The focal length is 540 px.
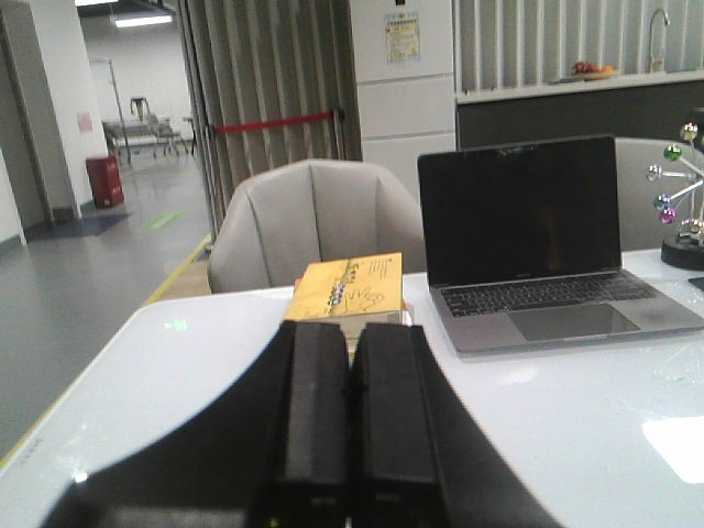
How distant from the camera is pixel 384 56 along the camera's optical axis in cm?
312.4

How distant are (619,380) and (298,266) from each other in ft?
2.41

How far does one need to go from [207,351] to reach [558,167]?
57.2cm

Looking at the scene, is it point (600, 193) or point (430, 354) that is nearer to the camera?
point (430, 354)

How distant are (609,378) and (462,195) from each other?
0.34 meters

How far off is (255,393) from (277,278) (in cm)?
108.4

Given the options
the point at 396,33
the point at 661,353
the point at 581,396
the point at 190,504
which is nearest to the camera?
the point at 190,504

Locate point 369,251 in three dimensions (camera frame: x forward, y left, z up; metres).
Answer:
(1.199, -0.036, -0.026)

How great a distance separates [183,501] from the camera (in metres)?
0.06

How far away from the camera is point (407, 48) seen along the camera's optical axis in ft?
10.20

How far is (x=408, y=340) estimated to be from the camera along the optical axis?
4.20 inches

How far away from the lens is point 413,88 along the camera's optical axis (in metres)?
3.18

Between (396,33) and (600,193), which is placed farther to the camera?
(396,33)

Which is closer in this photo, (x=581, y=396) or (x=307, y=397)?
(x=307, y=397)

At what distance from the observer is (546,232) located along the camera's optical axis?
32.60 inches

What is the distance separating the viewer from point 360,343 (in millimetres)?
108

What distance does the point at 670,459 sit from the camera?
449 millimetres

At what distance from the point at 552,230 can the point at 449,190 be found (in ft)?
0.56

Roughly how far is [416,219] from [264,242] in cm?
32.8

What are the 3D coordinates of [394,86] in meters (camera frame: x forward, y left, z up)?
(3.175, -0.243, 0.900)

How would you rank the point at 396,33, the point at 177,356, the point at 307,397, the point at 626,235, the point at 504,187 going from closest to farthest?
the point at 307,397, the point at 177,356, the point at 504,187, the point at 626,235, the point at 396,33

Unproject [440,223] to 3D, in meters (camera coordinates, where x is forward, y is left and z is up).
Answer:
(0.823, -0.134, 0.024)

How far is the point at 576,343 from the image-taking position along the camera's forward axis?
64.3 centimetres
